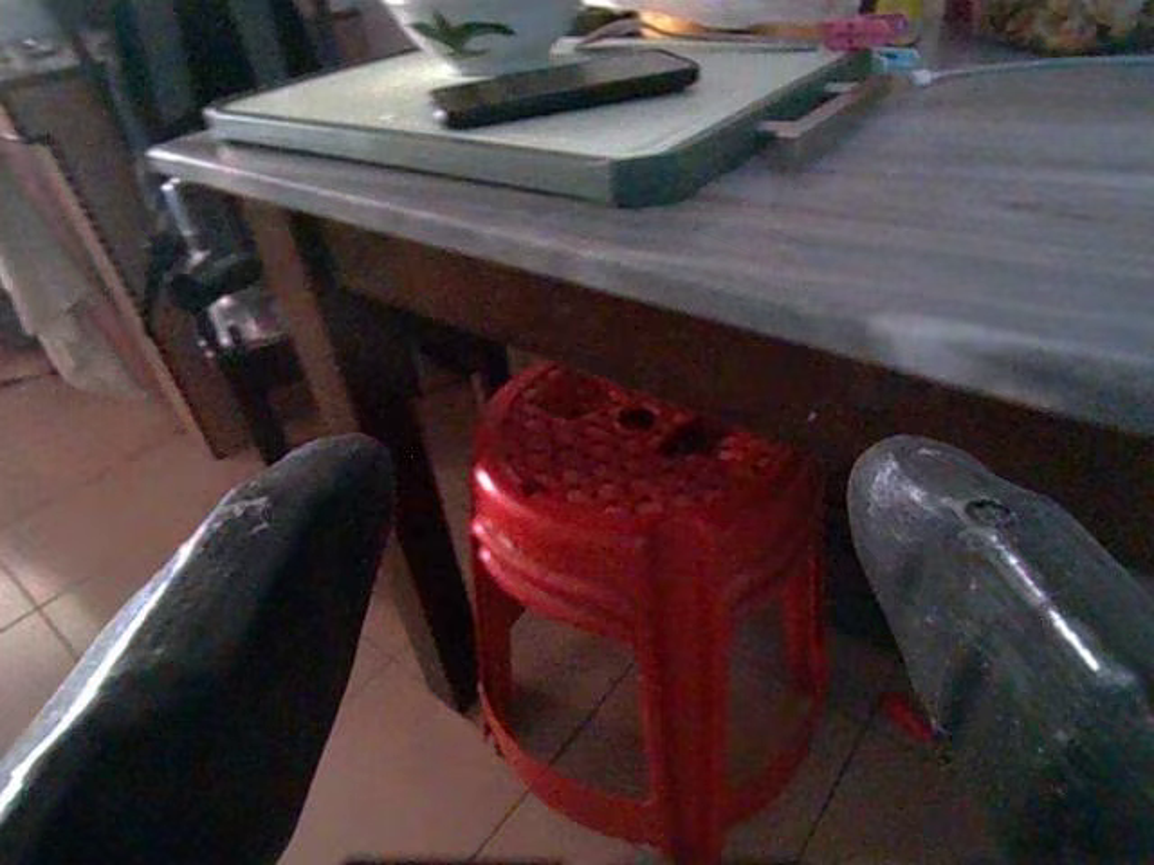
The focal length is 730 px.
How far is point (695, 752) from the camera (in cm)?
61.0
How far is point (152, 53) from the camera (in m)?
0.889
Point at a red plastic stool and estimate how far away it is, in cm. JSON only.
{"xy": [635, 521], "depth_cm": 51.7}
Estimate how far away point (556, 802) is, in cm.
73.7
